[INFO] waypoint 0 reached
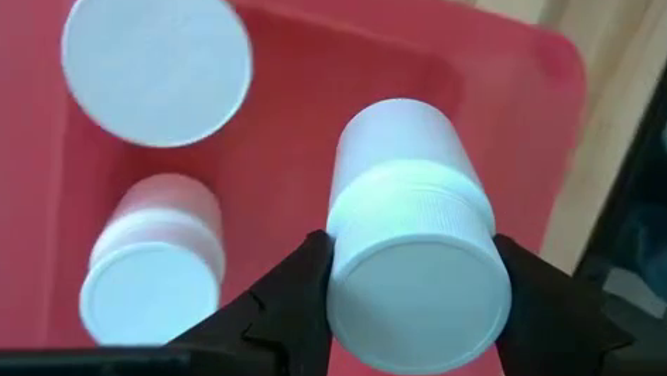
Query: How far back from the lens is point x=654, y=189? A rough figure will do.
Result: around 77 cm
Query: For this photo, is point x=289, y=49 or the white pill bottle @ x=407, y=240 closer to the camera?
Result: the white pill bottle @ x=407, y=240
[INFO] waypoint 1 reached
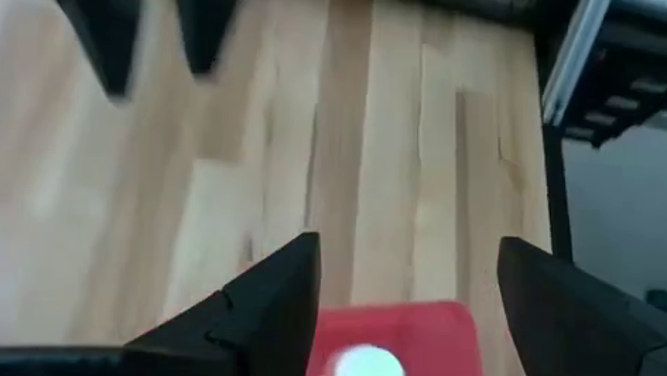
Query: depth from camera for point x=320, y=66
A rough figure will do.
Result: around 42 cm
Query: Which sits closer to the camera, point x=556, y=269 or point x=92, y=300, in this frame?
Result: point x=556, y=269
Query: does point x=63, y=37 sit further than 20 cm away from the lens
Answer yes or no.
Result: yes
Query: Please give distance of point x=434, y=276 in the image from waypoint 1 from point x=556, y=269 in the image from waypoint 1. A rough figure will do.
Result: around 30 cm
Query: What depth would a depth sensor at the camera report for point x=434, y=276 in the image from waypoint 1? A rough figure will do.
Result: around 37 cm
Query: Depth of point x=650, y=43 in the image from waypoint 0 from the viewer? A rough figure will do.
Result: around 24 cm
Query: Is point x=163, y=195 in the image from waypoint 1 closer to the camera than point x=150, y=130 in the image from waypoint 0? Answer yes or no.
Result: no
